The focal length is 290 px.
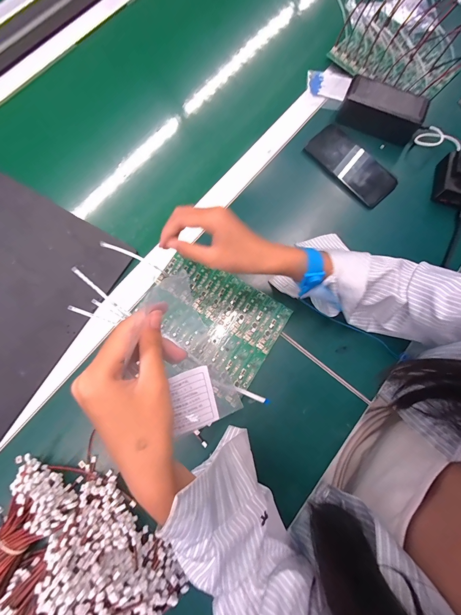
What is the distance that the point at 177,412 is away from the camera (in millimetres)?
250

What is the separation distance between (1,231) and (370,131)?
0.62 metres

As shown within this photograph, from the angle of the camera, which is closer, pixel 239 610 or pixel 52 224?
pixel 239 610

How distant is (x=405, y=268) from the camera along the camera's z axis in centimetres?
35.2

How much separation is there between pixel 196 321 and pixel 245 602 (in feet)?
0.96

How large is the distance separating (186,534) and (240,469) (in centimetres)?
8.4

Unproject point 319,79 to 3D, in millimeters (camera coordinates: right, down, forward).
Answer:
(159, -405, 508)

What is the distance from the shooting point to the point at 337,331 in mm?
415

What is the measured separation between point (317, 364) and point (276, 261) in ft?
0.58

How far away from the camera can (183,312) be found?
41.8 centimetres

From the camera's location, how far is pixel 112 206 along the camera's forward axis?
454 millimetres

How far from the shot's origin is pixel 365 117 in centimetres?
46.7

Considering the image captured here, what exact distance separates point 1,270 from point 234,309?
35.3 centimetres

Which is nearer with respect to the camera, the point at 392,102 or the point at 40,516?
the point at 40,516

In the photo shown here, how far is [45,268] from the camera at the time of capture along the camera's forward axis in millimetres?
431

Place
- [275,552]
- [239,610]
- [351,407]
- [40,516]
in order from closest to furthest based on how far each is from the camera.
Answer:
1. [239,610]
2. [275,552]
3. [40,516]
4. [351,407]

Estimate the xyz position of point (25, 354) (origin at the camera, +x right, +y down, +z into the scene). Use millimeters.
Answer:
(-290, 66, 404)

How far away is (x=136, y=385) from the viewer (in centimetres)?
19.9

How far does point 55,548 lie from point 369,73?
32.18 inches

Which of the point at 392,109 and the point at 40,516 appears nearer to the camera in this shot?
the point at 40,516

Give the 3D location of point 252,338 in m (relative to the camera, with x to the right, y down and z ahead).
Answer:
(0.031, 0.045, 0.410)

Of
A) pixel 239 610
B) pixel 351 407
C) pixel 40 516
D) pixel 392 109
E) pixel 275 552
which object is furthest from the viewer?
pixel 392 109

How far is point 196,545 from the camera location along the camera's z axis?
0.782 feet
